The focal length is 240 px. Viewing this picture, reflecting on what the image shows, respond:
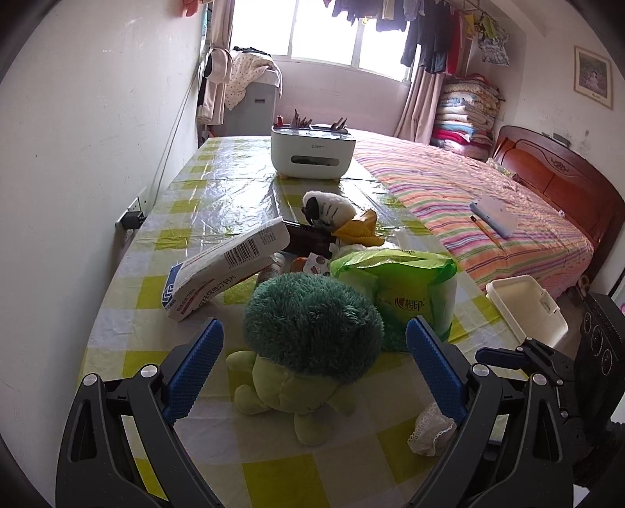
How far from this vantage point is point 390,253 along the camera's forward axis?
8.64 inches

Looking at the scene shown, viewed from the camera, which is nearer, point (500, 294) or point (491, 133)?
point (500, 294)

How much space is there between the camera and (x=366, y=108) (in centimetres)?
244.9

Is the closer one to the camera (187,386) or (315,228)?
(187,386)

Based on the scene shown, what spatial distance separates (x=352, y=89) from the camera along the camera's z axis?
2288mm

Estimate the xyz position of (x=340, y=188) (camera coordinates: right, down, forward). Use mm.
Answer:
(65, -166, 565)

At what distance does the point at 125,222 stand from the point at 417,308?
0.770m

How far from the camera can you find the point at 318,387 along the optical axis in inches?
5.58

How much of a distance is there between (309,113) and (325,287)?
278.4 cm

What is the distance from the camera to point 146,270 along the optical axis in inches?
10.69

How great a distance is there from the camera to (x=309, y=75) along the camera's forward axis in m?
2.104

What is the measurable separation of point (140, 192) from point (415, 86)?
298.9 cm

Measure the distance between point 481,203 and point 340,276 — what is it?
62.9 cm

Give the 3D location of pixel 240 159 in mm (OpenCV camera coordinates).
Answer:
(-222, -297, 668)

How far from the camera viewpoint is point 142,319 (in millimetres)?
214

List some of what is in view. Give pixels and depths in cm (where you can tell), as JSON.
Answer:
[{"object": "checked tablecloth", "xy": [129, 297], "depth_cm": 23.2}, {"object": "striped bed", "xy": [469, 195], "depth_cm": 69.5}, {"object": "white medicine box", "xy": [227, 270], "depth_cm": 21.7}, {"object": "small lacy ball", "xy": [432, 430], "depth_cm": 13.0}, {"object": "green plush toy", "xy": [309, 344], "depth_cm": 12.6}, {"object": "white bin", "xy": [527, 309]}]

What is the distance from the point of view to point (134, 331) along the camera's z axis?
7.85 inches

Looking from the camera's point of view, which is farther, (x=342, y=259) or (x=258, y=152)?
(x=258, y=152)
